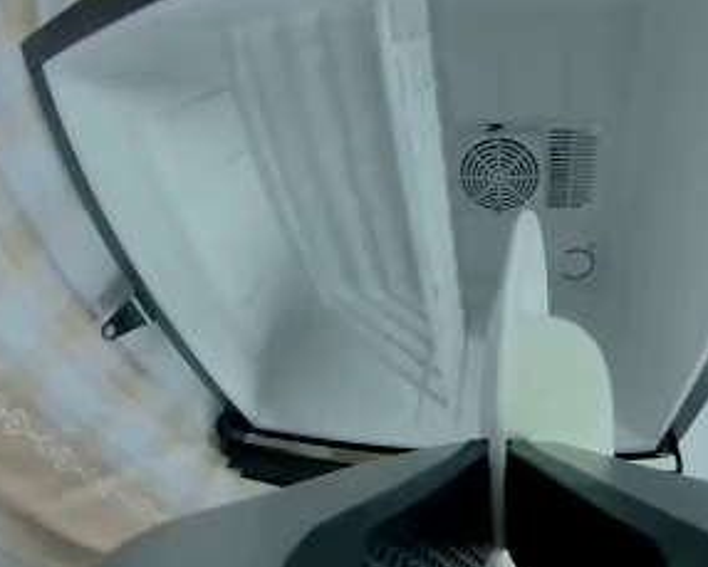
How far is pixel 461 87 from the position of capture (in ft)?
1.02

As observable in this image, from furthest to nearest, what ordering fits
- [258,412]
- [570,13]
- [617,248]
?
[258,412] → [617,248] → [570,13]

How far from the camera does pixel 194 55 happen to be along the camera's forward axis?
30.8cm

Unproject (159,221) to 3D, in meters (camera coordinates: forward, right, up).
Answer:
(0.315, -0.161, 0.048)

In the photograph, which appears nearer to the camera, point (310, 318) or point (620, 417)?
point (620, 417)

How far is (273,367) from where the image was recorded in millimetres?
454

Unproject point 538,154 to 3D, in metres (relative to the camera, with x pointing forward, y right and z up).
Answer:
(0.320, 0.172, 0.128)

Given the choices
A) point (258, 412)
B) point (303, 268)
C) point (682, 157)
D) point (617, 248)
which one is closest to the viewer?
point (682, 157)

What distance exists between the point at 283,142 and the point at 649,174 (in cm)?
37.7

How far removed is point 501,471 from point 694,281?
21.1cm

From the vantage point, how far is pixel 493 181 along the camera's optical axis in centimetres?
35.3

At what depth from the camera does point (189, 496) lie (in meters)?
0.40

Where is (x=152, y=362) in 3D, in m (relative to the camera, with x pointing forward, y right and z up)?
(0.365, -0.194, -0.074)

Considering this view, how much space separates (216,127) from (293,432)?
1.023ft

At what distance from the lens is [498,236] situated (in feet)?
1.29

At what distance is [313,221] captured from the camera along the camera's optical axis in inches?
18.72

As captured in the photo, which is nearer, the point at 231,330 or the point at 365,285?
the point at 231,330

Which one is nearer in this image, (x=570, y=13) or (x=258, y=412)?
(x=570, y=13)

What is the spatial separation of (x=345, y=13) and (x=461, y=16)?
10.6cm

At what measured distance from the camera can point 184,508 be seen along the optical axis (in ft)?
1.27

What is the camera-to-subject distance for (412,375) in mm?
406

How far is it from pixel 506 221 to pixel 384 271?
0.17m

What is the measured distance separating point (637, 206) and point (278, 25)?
0.39 metres
